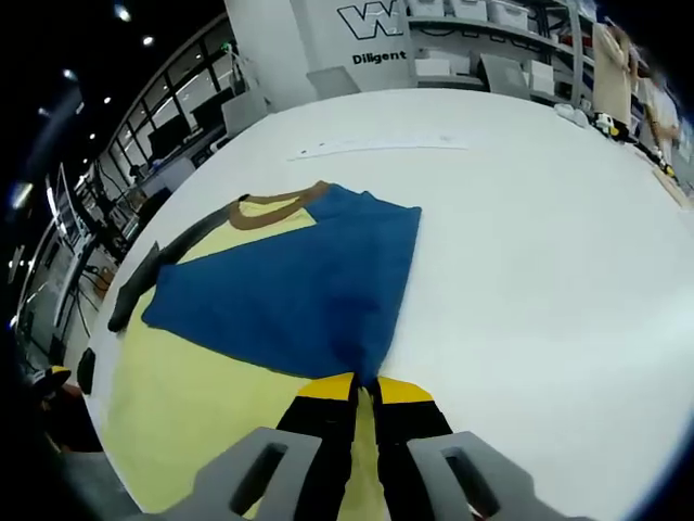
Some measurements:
Please report the distance between the lens and the point at (399, 231).
a. 0.335 m
b. 0.653 m
c. 0.088 m
d. 0.172 m
d
Looking at this photo, what's the depth of the point at (205, 302)?
a. 0.263 m
b. 0.068 m
c. 0.168 m
d. 0.107 m
c
The point at (395, 86): how much farther than the point at (427, 286)?
a. 0.456 m
b. 1.585 m
c. 0.850 m
b
Can you estimate how far the point at (399, 231) is from the point at (205, 302)?
a. 0.058 m
b. 0.102 m
c. 0.177 m
c
Tell me the distance between the point at (382, 238) and the point at (517, 372).
a. 0.132 m
b. 0.290 m
c. 1.404 m
d. 0.639 m
a
Can you tell if the point at (511, 240) is closer to the camera than the point at (517, 372)?
a. No
b. Yes
a
If I'm looking through this camera, how far away is the point at (382, 238)?
a. 0.370 m
b. 0.168 m
b
